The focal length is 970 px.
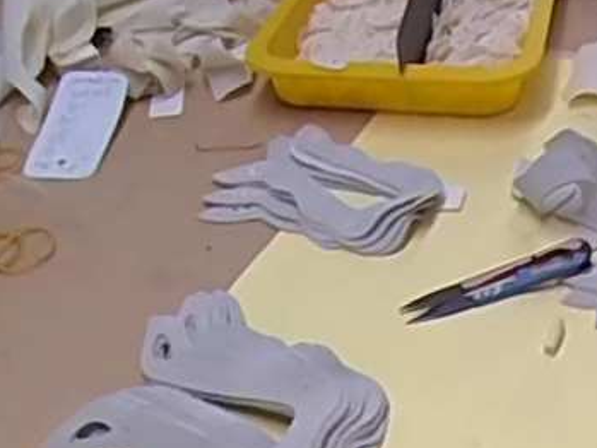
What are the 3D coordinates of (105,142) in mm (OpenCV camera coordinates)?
(-131, -55, 654)

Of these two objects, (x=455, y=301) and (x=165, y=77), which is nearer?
(x=455, y=301)

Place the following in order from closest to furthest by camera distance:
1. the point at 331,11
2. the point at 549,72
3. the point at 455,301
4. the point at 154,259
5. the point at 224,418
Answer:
the point at 224,418
the point at 455,301
the point at 154,259
the point at 549,72
the point at 331,11

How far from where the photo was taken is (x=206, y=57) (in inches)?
28.16

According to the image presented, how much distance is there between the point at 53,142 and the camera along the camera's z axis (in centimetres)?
65.2

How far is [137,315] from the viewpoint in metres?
0.526

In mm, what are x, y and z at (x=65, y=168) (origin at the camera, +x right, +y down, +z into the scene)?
(-153, -37, 636)

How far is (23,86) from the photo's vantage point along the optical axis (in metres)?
0.697

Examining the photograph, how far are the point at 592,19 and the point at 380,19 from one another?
15.9cm

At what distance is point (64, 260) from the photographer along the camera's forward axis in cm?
55.3

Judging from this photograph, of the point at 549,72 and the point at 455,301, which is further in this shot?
the point at 549,72

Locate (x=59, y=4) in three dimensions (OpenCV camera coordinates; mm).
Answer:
(-184, -169, 740)

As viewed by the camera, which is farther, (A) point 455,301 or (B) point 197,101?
(B) point 197,101

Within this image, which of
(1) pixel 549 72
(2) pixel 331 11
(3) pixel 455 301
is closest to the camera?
(3) pixel 455 301

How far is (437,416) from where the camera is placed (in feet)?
1.437

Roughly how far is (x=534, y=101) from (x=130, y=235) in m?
0.281

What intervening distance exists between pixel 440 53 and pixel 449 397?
30.5 centimetres

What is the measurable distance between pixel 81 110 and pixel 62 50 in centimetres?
8.9

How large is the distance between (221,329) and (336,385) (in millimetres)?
71

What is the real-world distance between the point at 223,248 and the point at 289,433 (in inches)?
6.47

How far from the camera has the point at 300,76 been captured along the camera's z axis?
0.635 meters

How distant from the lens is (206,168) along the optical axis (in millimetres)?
622

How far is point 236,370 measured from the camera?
453 millimetres
